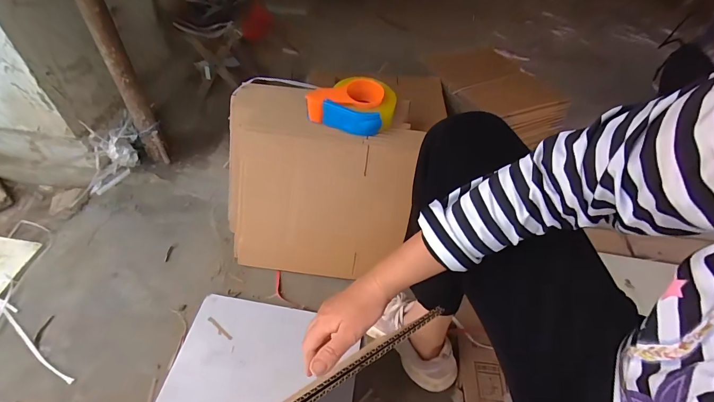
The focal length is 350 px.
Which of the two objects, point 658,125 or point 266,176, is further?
point 266,176

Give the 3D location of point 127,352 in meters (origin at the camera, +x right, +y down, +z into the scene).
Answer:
(-0.429, 0.284, 0.659)

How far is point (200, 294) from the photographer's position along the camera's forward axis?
0.735m

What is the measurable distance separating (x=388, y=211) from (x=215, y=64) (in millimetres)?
717

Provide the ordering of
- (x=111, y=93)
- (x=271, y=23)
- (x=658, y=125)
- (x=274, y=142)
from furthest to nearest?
(x=271, y=23) → (x=111, y=93) → (x=274, y=142) → (x=658, y=125)

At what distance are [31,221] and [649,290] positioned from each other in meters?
1.440

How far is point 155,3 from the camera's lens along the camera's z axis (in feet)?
3.316

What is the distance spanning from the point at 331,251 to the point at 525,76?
0.803 meters

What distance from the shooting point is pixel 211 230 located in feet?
2.751

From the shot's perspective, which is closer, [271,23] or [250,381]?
[250,381]

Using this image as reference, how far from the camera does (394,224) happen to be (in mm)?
765

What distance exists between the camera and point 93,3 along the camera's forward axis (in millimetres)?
669

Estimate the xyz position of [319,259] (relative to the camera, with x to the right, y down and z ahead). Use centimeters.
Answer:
(-8.4, 13.0, 78.2)

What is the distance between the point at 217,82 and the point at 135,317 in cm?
72.2

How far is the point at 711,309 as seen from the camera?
0.641 feet

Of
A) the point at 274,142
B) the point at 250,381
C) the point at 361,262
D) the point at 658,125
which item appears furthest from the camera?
the point at 361,262

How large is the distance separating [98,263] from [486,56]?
1.275 meters

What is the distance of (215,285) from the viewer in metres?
0.754

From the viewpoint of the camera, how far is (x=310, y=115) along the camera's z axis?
714mm

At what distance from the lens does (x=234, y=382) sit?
627 millimetres

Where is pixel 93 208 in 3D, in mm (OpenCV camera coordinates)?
(-637, 17, 853)

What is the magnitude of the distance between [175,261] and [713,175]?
33.34 inches
